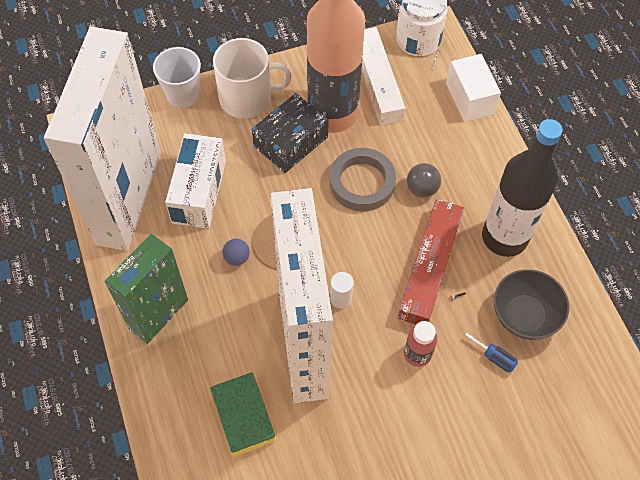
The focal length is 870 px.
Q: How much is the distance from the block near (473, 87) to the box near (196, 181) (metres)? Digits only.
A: 0.49
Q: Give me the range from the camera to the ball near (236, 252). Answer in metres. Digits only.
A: 1.34
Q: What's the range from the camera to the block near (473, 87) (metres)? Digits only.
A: 1.46
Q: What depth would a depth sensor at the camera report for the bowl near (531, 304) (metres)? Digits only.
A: 1.34
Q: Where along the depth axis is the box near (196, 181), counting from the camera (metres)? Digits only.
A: 1.36
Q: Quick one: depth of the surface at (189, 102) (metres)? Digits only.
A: 1.50
